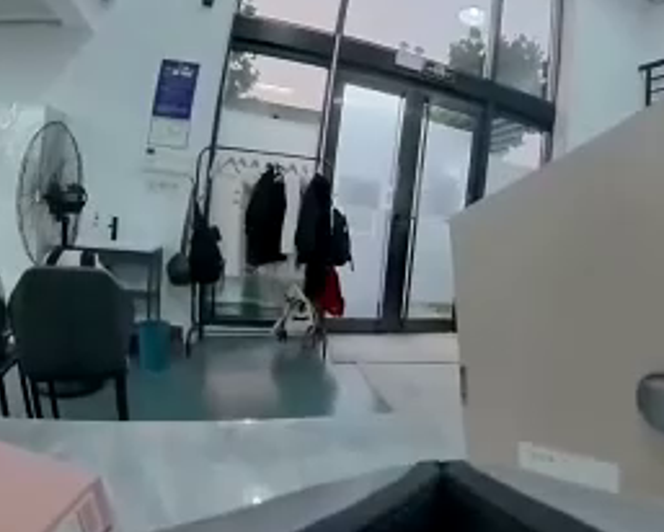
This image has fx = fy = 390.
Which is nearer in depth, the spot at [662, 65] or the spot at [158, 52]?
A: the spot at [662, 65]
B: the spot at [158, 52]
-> B
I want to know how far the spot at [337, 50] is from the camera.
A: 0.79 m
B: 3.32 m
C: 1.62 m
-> B
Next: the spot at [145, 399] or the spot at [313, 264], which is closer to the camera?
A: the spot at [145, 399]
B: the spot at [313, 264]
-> A
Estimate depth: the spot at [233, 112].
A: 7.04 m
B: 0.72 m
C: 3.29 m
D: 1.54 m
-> C
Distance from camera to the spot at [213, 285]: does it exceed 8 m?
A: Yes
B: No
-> B
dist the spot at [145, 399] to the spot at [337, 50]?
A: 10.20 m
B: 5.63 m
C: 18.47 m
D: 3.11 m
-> D
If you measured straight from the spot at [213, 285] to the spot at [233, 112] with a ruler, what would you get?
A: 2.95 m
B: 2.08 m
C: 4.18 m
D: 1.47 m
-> D
